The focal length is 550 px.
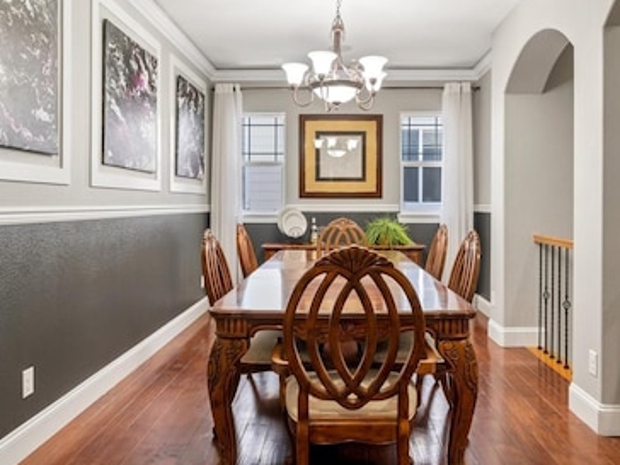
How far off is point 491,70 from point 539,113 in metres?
0.92

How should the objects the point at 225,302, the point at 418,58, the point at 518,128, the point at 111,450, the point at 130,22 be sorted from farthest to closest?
the point at 418,58 → the point at 518,128 → the point at 130,22 → the point at 111,450 → the point at 225,302

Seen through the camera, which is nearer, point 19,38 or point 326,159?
point 19,38

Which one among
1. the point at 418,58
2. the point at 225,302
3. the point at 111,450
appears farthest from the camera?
the point at 418,58

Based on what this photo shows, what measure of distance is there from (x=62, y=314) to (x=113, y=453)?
73 centimetres

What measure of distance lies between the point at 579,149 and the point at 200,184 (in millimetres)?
3629

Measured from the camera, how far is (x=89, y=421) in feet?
9.48

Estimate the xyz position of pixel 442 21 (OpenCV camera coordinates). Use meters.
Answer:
(1.06, -1.69, 4.26)

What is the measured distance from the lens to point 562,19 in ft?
10.1

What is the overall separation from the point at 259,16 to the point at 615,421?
11.7 feet

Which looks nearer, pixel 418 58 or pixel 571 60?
pixel 571 60

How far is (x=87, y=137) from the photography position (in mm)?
3059

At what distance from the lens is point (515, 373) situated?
3.60 meters

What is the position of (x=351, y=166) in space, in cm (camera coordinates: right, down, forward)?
(47, -75, 607)

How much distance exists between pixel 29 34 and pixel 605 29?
2.70 meters

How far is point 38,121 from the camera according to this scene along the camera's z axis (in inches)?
99.1

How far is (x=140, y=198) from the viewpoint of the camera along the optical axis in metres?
3.88

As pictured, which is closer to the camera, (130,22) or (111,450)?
(111,450)

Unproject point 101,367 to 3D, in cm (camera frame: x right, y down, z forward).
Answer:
(-120, 77, 325)

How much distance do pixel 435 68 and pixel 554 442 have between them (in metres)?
4.24

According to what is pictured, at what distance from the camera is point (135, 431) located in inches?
108

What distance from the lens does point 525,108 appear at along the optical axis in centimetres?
427

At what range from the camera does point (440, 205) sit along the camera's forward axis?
237 inches
